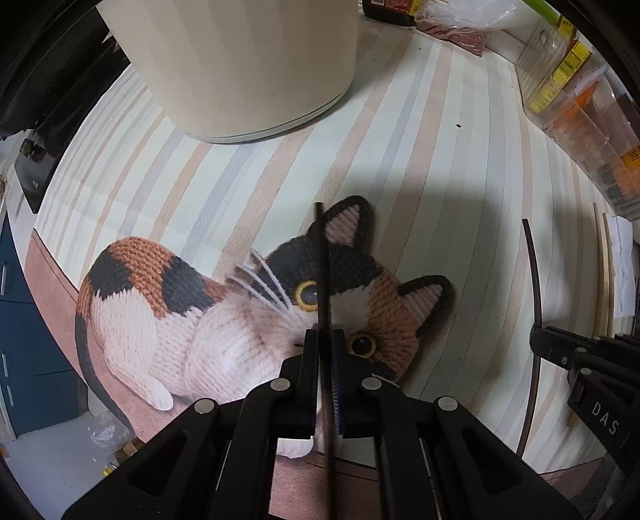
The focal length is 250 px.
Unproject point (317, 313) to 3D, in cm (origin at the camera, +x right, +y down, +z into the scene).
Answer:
(-0.2, 2.2, 12.8)

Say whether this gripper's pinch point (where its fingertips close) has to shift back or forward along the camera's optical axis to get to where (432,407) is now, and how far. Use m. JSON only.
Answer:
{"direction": "back", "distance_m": 0.065}

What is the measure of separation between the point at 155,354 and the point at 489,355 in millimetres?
216

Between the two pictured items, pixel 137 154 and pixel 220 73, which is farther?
pixel 137 154

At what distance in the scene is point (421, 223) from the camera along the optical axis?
133 millimetres

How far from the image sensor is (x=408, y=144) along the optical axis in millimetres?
140

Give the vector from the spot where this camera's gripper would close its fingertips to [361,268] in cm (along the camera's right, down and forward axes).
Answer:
(2.2, -3.7, 0.1)

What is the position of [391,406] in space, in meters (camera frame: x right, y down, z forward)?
(0.021, 0.040, 0.064)

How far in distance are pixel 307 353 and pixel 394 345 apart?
54mm

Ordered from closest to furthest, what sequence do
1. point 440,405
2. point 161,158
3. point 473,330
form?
point 440,405
point 473,330
point 161,158

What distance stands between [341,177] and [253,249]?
0.220ft

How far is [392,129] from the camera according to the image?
5.59 inches

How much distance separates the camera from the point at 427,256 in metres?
0.131

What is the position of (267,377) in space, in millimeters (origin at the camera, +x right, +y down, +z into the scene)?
(-30, 58, 124)

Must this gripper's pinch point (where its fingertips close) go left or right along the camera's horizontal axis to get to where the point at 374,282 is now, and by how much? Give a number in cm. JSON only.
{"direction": "right", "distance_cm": 2.9}

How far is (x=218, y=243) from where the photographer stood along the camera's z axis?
5.34 inches

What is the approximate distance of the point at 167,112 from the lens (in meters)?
0.117

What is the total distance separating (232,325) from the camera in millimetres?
129

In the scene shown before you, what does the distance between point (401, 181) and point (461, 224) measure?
0.046 meters

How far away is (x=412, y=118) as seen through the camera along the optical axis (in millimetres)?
143

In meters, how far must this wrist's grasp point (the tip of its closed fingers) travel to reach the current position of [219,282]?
0.065

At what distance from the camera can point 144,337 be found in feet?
0.425

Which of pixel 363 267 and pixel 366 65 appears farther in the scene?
pixel 366 65

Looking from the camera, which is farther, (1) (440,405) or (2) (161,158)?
(2) (161,158)

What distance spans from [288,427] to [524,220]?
0.193m

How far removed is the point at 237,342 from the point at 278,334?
24mm

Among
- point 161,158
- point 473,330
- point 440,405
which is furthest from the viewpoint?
point 161,158
